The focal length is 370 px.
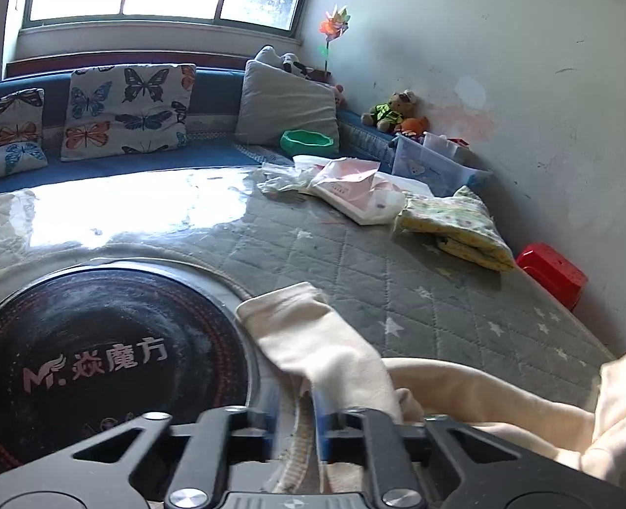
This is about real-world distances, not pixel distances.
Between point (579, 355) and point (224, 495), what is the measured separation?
0.51 metres

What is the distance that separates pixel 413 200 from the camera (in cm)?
61.9

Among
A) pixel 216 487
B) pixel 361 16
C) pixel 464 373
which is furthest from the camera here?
pixel 361 16

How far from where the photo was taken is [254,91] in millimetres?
1812

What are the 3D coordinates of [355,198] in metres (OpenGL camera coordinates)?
(0.058, 0.078, -0.503)

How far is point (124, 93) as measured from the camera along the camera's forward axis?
1416 millimetres

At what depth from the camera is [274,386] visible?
9.57 inches

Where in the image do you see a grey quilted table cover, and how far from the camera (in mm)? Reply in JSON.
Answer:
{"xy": [415, 278], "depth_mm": 426}

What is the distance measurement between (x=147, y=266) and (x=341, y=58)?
247.5 centimetres

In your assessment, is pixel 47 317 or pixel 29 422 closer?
pixel 29 422

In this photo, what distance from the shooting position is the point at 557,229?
139.7 cm

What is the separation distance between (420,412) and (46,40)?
260.1 centimetres

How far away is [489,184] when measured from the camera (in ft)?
5.46

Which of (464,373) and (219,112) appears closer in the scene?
(464,373)

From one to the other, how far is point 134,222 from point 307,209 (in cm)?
23.6

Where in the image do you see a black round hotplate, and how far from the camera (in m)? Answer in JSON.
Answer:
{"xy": [97, 352], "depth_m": 0.229}

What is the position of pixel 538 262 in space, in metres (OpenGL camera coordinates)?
(0.862, -0.001, -1.215)

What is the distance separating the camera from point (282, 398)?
0.769 feet

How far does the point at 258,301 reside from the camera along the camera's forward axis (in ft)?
0.97
